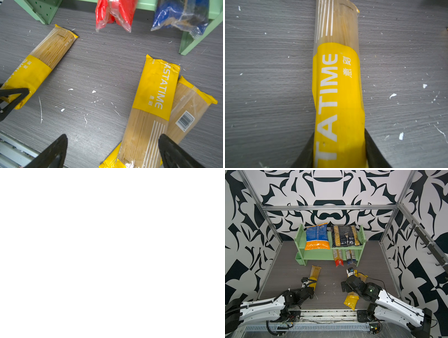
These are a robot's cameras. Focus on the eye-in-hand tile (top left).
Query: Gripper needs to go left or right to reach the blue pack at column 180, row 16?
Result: right
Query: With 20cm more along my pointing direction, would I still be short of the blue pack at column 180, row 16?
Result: no
